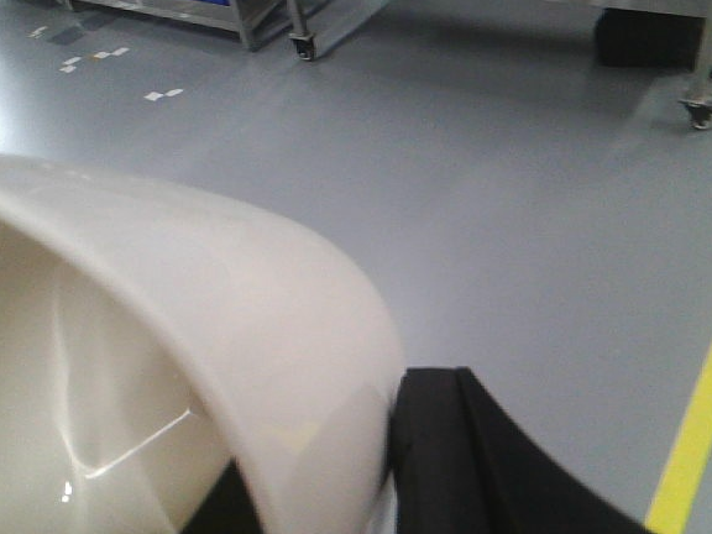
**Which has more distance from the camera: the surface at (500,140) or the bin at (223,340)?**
The surface at (500,140).

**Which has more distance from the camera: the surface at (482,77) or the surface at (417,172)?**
The surface at (482,77).

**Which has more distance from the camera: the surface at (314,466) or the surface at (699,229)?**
The surface at (699,229).

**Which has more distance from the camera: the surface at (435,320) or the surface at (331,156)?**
The surface at (331,156).

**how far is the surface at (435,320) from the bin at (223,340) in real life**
1.27 metres.

